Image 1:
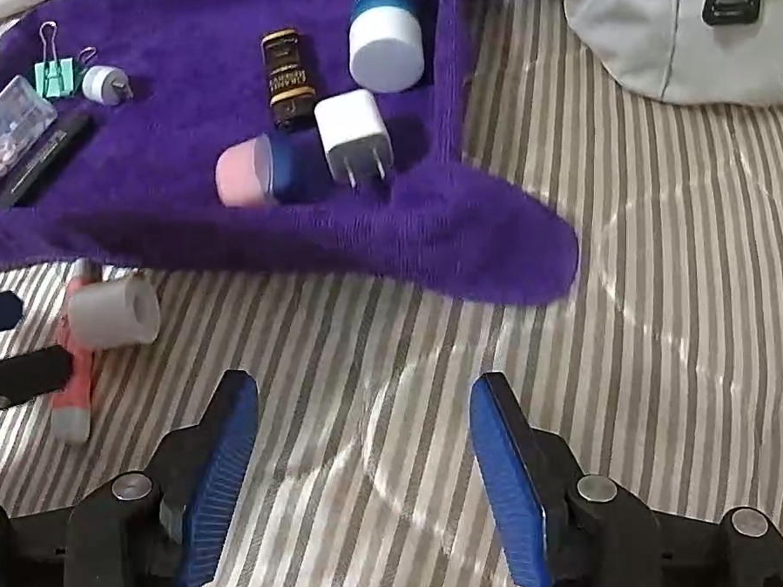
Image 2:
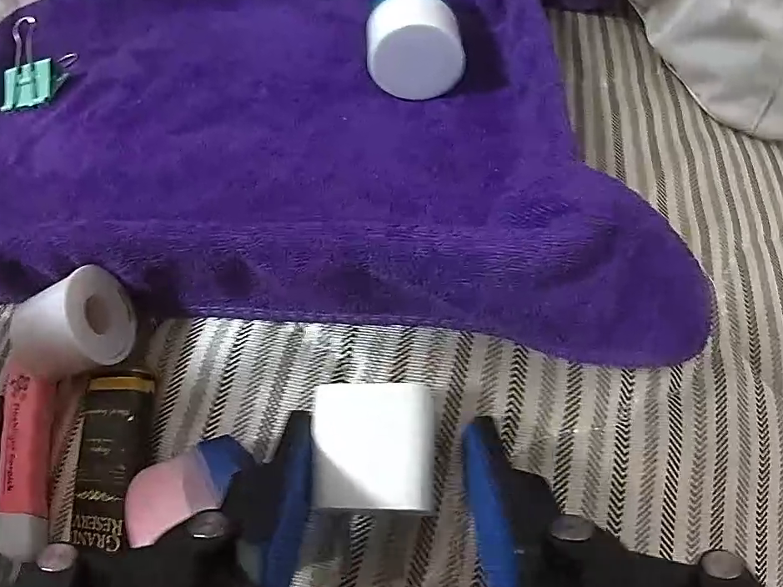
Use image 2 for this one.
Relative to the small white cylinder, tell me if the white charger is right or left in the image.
Right

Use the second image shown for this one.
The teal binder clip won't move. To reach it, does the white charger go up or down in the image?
Up

